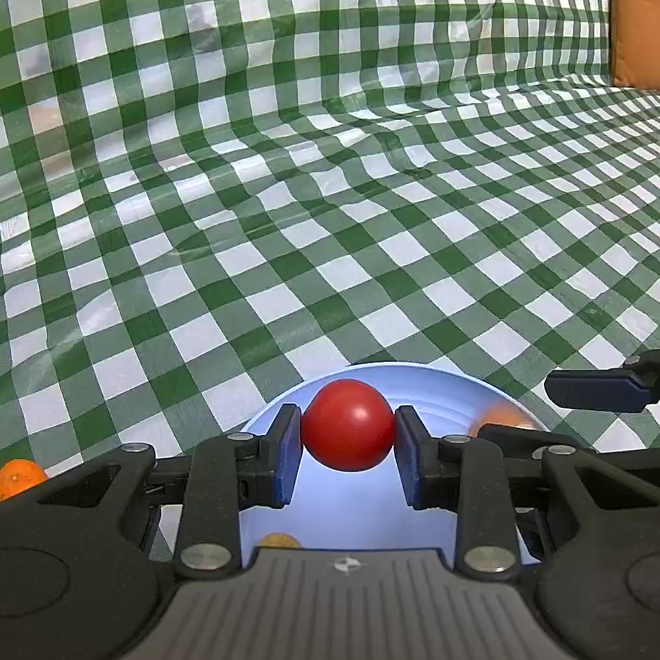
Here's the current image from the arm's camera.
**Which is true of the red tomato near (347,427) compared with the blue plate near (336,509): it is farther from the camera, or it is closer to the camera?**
closer

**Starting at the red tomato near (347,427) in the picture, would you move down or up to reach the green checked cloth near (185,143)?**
up

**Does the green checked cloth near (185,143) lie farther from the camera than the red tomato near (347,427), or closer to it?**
farther

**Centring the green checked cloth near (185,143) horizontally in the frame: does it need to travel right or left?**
right

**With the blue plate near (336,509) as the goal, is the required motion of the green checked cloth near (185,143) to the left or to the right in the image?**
right

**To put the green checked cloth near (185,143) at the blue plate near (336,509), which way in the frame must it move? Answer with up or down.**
down

